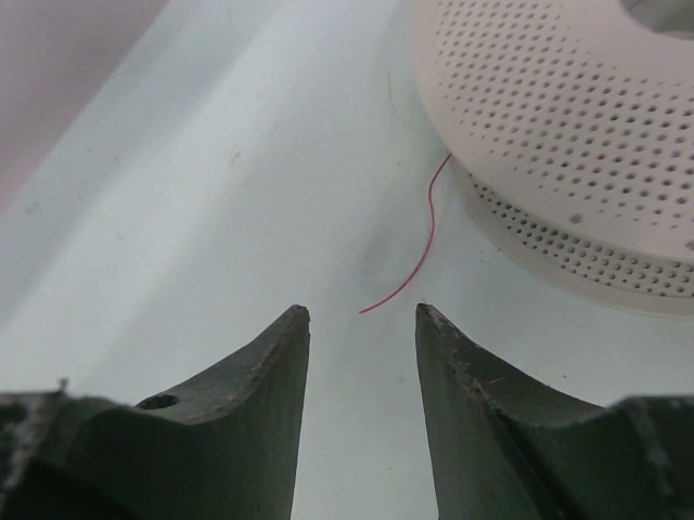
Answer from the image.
Operator: Sideways adjustment for the white perforated spool at (638, 130) in cm?
Robot: right 8.2
Operator: Distance the end effector must still advance to draw even with the white perforated spool at (638, 130) in cm? Digits only.
Robot: 3.5
